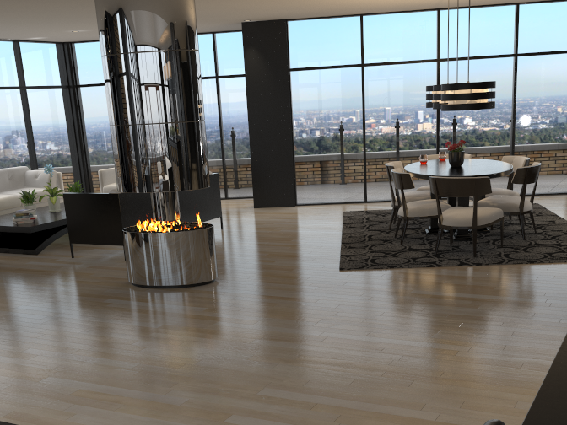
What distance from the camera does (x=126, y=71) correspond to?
262 inches

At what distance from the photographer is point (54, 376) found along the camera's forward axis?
4.71 m

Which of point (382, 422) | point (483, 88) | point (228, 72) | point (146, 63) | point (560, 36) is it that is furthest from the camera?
point (228, 72)

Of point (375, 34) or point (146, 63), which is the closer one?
point (146, 63)

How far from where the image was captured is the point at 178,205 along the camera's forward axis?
23.1 feet

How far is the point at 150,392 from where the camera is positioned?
4339 millimetres

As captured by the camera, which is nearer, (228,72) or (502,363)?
(502,363)

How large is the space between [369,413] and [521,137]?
27.7 feet

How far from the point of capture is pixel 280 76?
11.5 meters

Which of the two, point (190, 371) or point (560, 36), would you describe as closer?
point (190, 371)

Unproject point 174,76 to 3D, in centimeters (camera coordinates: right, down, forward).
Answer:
(-94, -115, 663)

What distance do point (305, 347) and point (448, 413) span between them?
140 cm

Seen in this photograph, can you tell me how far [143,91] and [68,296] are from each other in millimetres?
1965

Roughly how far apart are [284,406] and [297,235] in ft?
17.5

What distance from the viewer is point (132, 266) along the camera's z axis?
701 centimetres

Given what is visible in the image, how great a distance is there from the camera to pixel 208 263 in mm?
6957

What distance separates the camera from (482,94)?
24.9 feet

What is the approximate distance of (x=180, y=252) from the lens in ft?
22.4

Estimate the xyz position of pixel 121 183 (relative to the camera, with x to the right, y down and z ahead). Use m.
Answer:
(-1.49, -0.26, 6.92)

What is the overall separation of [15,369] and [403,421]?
8.77ft

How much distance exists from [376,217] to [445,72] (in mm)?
2689

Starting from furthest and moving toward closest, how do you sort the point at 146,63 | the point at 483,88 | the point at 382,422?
the point at 483,88 > the point at 146,63 > the point at 382,422

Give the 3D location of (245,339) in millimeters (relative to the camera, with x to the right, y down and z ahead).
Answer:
(-275, 903, 5260)
